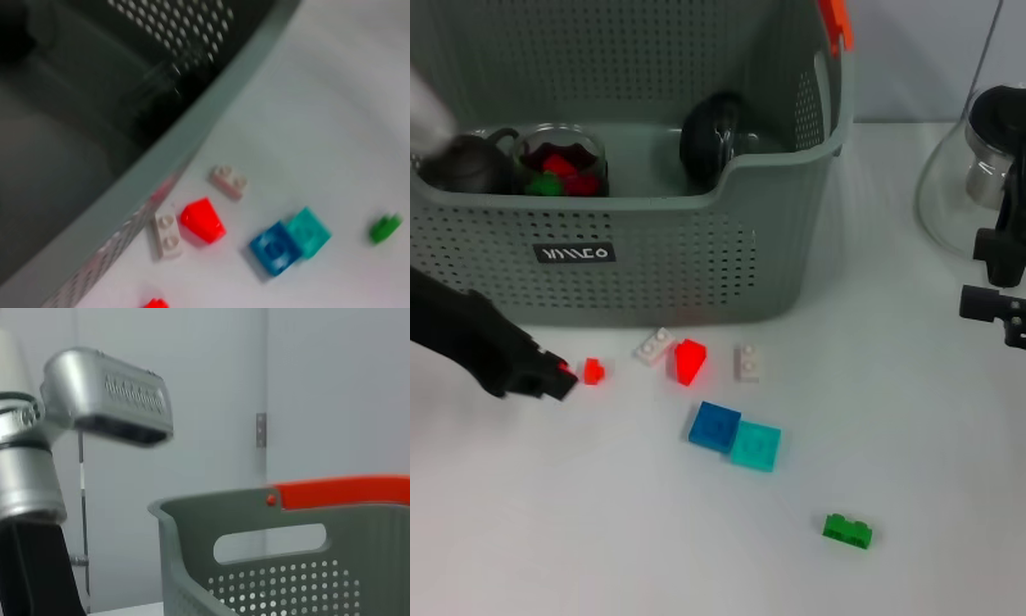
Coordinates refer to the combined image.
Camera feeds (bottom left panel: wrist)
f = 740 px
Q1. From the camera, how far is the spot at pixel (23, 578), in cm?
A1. 46.2 cm

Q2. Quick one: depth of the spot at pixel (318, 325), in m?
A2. 0.842 m

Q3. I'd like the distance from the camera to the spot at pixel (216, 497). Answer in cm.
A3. 63.1 cm

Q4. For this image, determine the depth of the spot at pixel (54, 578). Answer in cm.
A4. 47.4 cm

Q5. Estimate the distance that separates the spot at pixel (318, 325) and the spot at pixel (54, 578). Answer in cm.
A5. 48.8 cm

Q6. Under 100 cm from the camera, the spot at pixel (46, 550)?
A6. Yes

